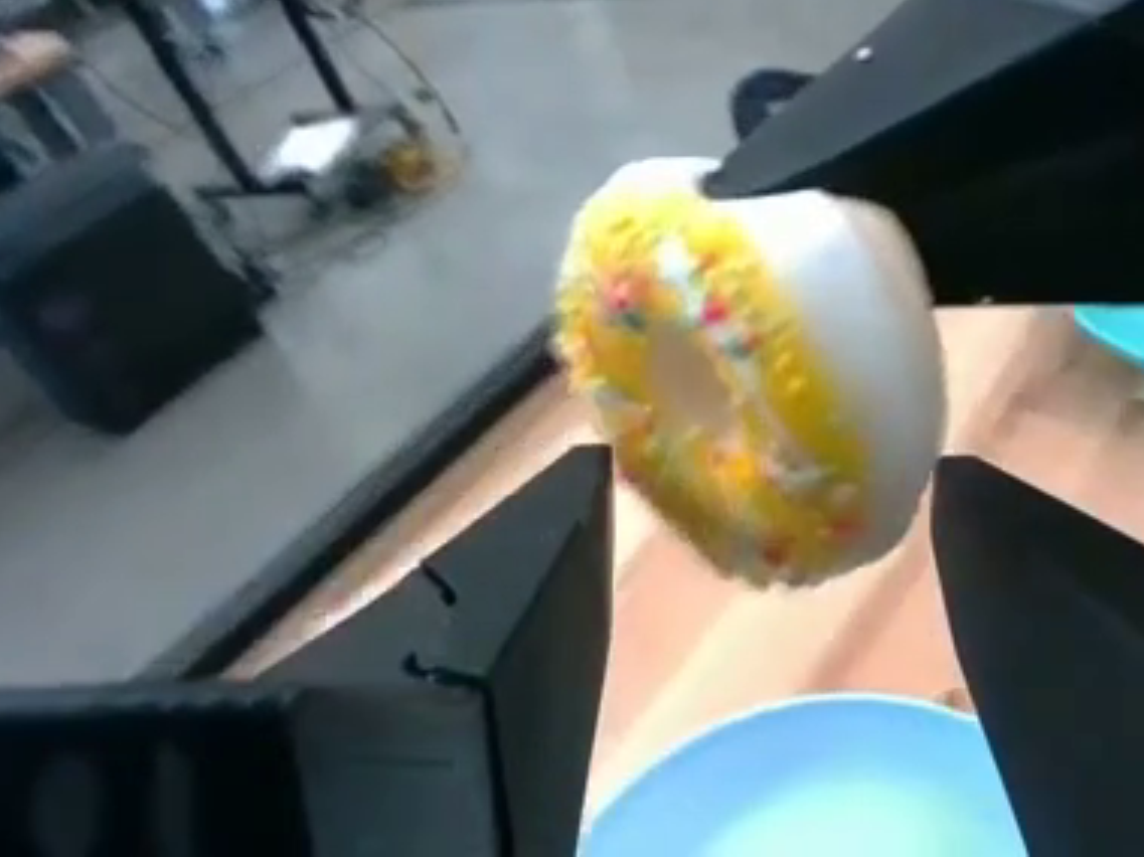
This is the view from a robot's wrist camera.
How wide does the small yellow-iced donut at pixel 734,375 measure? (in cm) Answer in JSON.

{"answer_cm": 4}

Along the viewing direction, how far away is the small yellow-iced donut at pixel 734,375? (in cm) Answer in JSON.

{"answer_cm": 9}

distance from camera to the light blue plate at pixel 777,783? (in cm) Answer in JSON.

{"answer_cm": 30}

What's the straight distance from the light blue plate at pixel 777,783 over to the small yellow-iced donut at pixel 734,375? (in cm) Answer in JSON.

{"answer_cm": 25}

